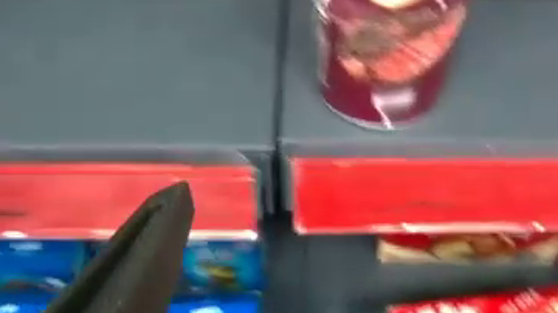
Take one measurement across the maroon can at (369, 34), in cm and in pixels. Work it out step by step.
Actual size ≈ 6.0 cm
Edge pixels: (318, 34), (458, 34)
Apparent size = 458 − 318 = 140 px
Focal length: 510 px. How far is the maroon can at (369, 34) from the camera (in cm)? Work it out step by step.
Depth = focal length × actual size / apparent size = 510 × 6.0 / 140 = 21.9 cm
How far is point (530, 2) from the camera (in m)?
0.313
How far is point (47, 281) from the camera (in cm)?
46.1
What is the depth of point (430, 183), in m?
0.245
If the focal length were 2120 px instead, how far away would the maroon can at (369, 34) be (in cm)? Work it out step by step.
Depth = focal length × actual size / apparent size = 2120 × 6.0 / 140 = 90.9 cm
